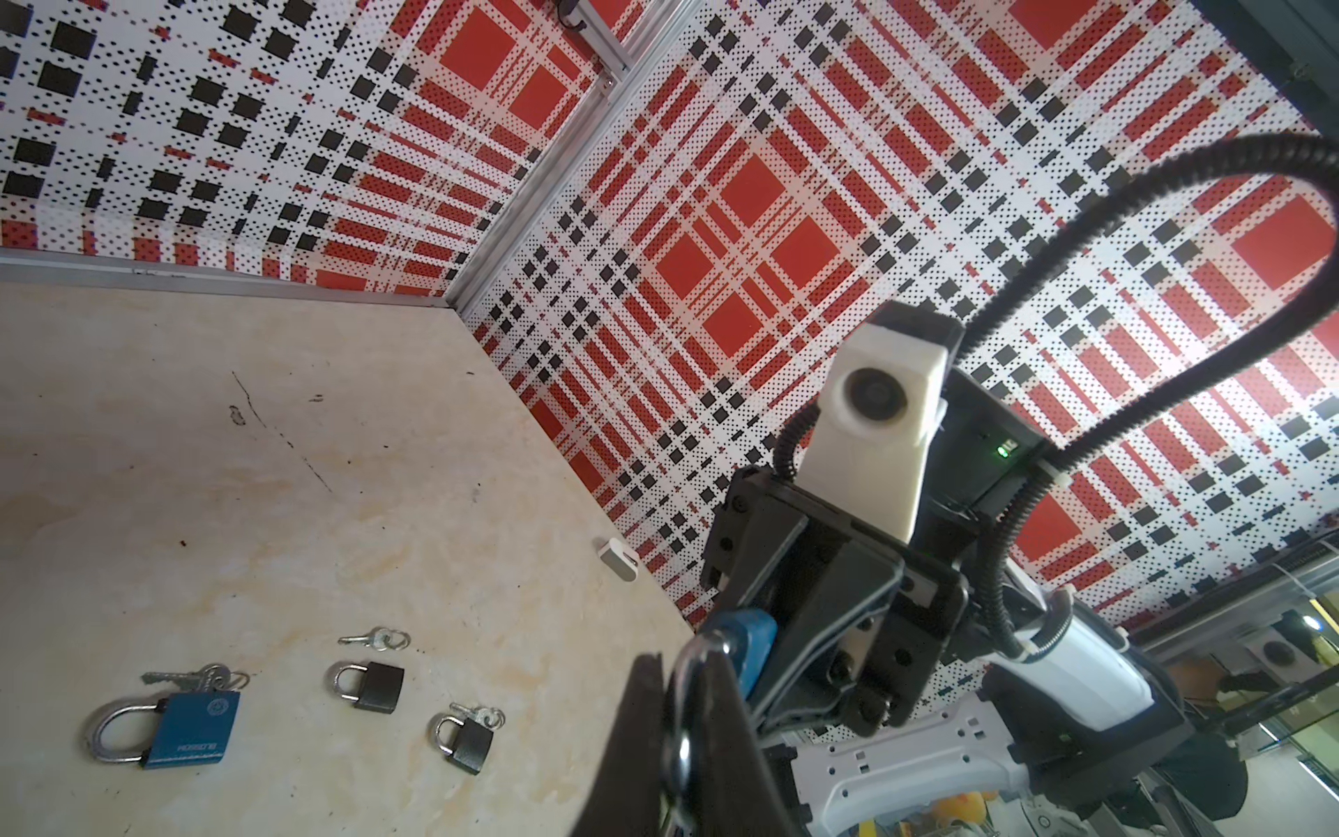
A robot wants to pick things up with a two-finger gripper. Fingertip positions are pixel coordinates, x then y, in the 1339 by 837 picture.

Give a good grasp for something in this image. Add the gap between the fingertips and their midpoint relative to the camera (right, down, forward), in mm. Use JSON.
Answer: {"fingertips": [[122, 734], [254, 725]], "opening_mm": 61, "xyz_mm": [-306, 185, 296]}

